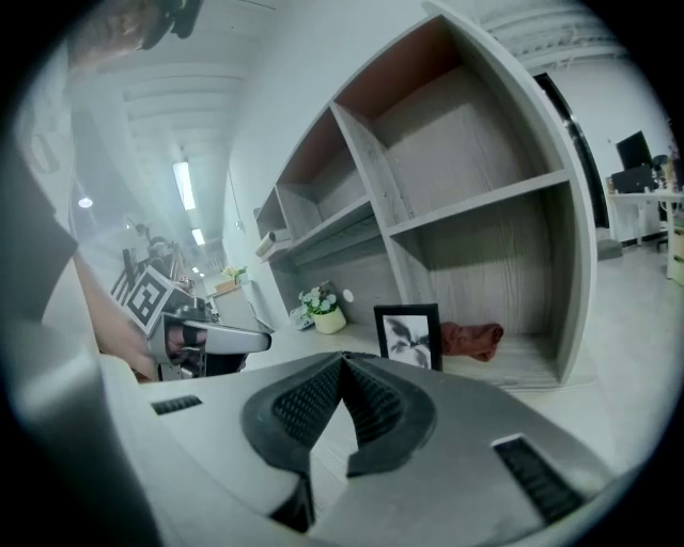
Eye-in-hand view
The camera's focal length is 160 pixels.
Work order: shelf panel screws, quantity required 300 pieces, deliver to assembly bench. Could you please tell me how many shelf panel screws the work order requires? The work order requires 300 pieces.
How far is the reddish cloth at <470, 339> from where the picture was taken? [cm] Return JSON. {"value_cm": 25.5}
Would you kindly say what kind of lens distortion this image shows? Strong fisheye distortion with dark corners
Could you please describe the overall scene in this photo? A gripper with dark, textured fingertips points towards a white surface beneath a wood-grain shelving unit. A potted plant, a framed black-and-white picture and a reddish-brown cloth sit there, and a person's arm with another device is at the left. The room behind has ceiling lights and a desk.
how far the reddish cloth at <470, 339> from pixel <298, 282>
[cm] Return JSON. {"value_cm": 72.3}
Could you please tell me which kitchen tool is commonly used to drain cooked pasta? A colander
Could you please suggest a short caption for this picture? Gripper facing a shelving unit
